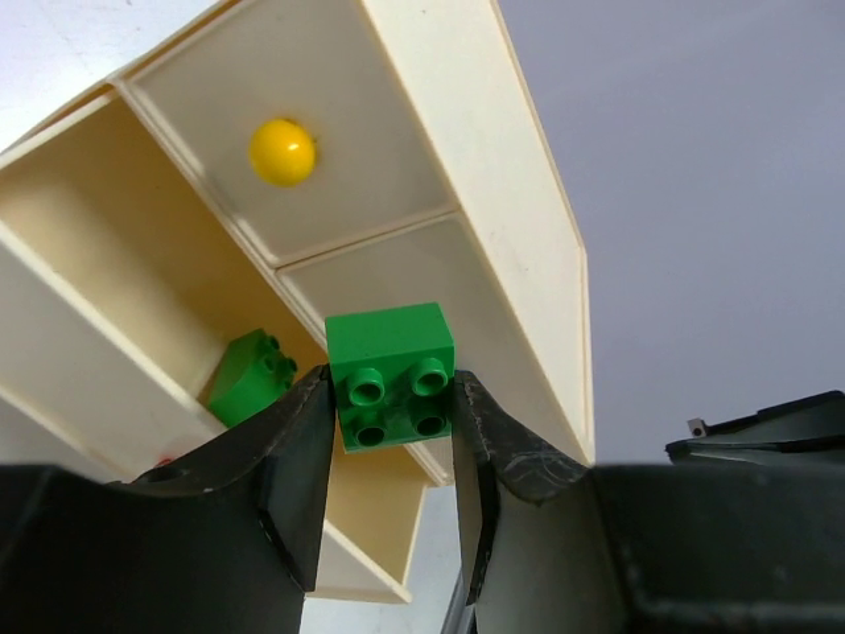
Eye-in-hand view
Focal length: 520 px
> If I rotate the picture 270 degrees clockwise, is the gripper below or above the smaller green lego at (254, 375)?
Above
> Which has less clearance from the photo's bottom edge, the yellow knob or the smaller green lego at (254, 375)?
The smaller green lego
> Would someone who claims the yellow knob lies left of the image centre be mistaken?
No
> Suppose two copies of the yellow knob slid sideways at the same speed in opposite directions. Which way, right or left, is the one that exits the photo last going?
Right
> Which half of the photo, right or left, would you crop off to keep the smaller green lego at (254, 375)?
Right
